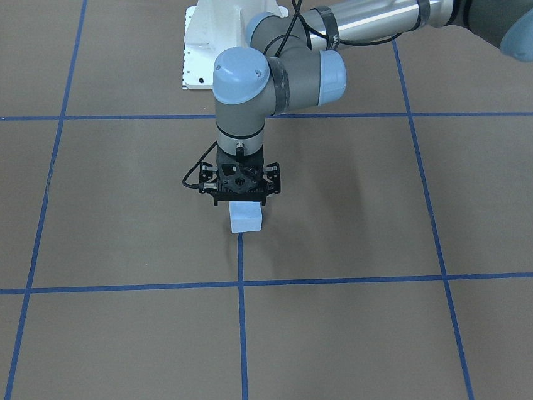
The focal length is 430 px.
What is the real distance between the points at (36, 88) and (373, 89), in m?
0.79
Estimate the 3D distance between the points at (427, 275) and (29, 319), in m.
0.75
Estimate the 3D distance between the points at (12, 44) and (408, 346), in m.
1.14
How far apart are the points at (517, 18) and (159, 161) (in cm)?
69.7
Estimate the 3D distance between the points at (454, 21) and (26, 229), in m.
0.90
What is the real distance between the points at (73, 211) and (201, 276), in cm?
29.9
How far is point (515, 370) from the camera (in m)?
0.79
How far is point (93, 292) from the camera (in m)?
0.81
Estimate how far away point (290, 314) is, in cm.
81.6
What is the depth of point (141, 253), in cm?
84.9
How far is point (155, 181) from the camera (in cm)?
91.9
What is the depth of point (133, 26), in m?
1.10
